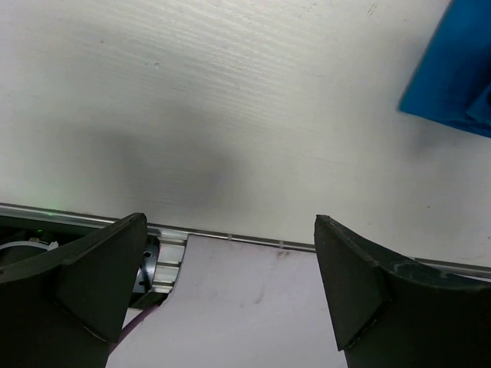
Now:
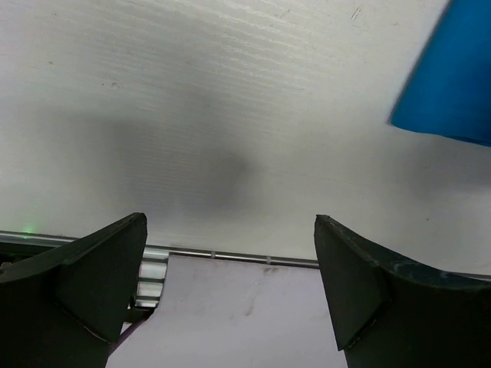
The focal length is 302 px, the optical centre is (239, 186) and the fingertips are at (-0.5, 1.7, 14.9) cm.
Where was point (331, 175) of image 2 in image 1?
[342, 160]
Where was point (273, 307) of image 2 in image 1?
[283, 294]
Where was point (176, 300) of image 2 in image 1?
[191, 284]
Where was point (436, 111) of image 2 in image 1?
[439, 97]
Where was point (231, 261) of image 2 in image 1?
[246, 243]
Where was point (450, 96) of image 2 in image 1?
[451, 84]
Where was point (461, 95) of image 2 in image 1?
[460, 84]
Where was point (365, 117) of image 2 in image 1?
[377, 103]
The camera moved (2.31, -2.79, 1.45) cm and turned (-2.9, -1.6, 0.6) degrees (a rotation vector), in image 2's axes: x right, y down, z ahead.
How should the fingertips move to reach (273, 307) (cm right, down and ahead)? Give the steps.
Match in image 1: (283, 294)
Lens distortion: small
Corrected for the turn = (283, 294) rotated by (2.9, 1.6, -0.6) degrees = (292, 277)
Disparity in y = 277 - 307 = -30 px
Pixels from centre = 277 - 186 = 91 px
Depth = (focal length * move down - pixels from centre * move ahead) / disparity = (302 * (-2.79) - 91 * 1.45) / (-30) = (-842.58 - 131.95) / (-30) = -974.53 / (-30) = 32.5 cm
Right of the camera = (x - centre x) * depth / focal length = (273 - 239) * 32.5 / 302 = 3.7 cm
Down from the camera = (y - centre y) * depth / focal length = (307 - 186) * 32.5 / 302 = 13.0 cm
Offset = (right, down, depth) - fingertips = (3.7, 13.0, 32.5) - (-0.5, 1.7, 14.9) = (4.2, 11.3, 17.6) cm
Between the fingers? no
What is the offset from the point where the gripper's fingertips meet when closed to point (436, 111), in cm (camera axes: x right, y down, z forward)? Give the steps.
Match in image 1: (439, 97)
Lens distortion: small
Corrected for the turn = (439, 97) rotated by (2.9, 1.6, -0.6) degrees = (454, 76)
Disparity in y = 76 - 111 = -35 px
Pixels from centre = 76 - 186 = -110 px
Depth = (focal length * move down - pixels from centre * move ahead) / disparity = (302 * (-2.79) - (-110) * 1.45) / (-35) = (-842.58 - (-159.5)) / (-35) = -683.08 / (-35) = 19.5 cm
Right of the camera: about 12.9 cm
Down from the camera: about -4.9 cm
Offset = (right, down, depth) - fingertips = (12.9, -4.9, 19.5) - (-0.5, 1.7, 14.9) = (13.4, -6.6, 4.6) cm
Between the fingers? no
